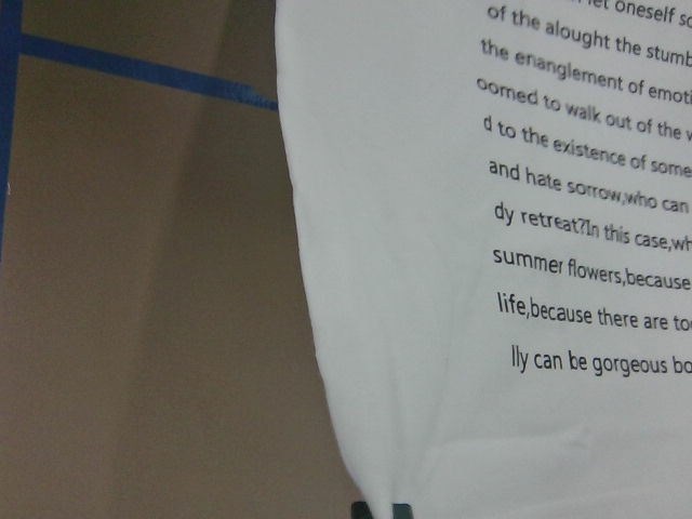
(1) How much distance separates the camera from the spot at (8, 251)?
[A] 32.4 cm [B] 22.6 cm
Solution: [B] 22.6 cm
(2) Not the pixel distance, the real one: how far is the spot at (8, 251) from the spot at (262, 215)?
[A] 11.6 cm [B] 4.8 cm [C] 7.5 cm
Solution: [A] 11.6 cm
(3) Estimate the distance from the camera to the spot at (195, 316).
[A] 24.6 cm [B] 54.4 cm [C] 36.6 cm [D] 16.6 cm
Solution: [A] 24.6 cm
